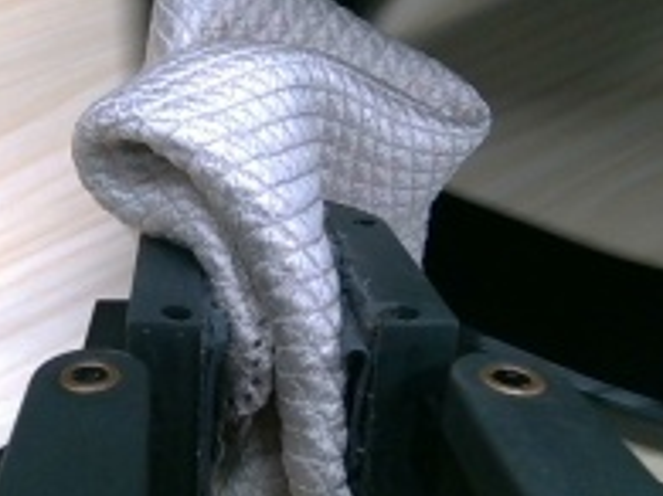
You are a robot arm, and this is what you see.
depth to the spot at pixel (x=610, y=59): 238 millimeters
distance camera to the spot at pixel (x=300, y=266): 85 millimeters
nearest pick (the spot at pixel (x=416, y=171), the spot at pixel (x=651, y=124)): the spot at pixel (x=416, y=171)
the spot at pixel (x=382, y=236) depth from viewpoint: 99 millimeters
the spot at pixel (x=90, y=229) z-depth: 174 millimeters
